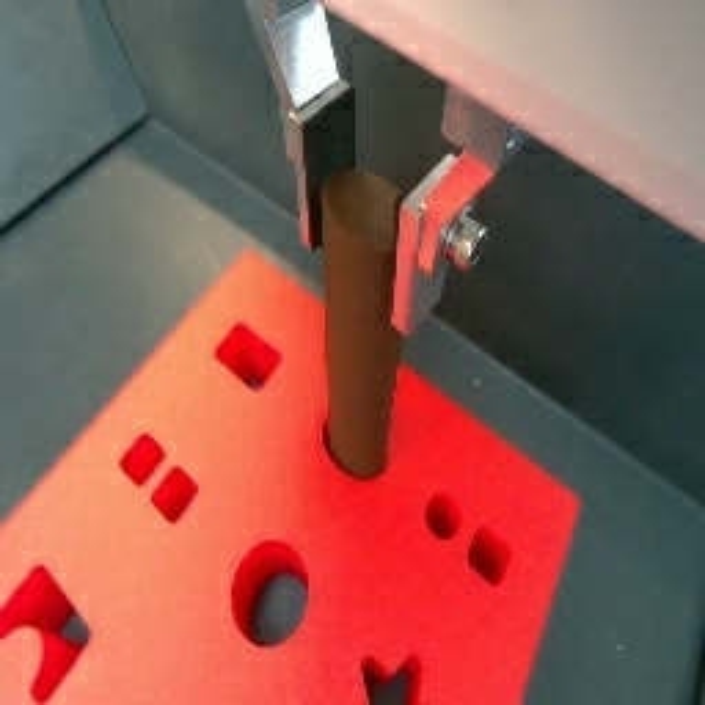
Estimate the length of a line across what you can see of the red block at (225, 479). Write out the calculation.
Real span ≈ 26.3 cm
Opposite edges: (45, 479), (552, 479)
Span in pixels = 552 − 45 = 507 px
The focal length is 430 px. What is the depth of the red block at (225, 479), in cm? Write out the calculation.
Distance from the camera = focal length × real span / span in pixels = 430 × 26.3 / 507 = 22.3 cm
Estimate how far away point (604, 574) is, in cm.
25.5
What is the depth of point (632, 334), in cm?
25.4
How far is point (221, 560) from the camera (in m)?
0.204
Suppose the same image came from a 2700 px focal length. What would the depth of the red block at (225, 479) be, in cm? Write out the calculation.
Distance from the camera = focal length × real span / span in pixels = 2700 × 26.3 / 507 = 140.1 cm
